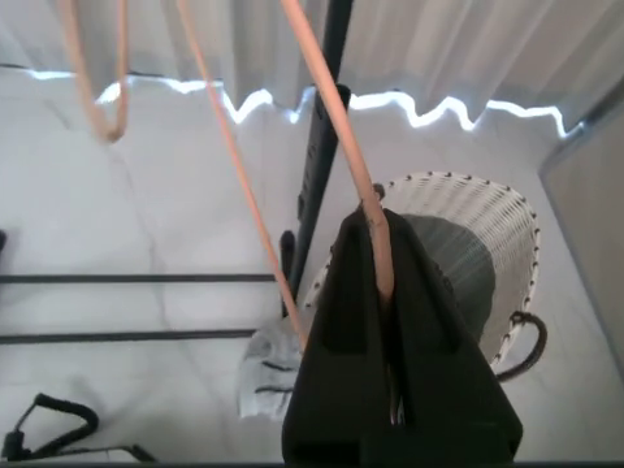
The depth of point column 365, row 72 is 4.2 feet.
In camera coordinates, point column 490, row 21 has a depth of 3.6 feet.
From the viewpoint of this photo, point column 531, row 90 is 4.4 feet away.
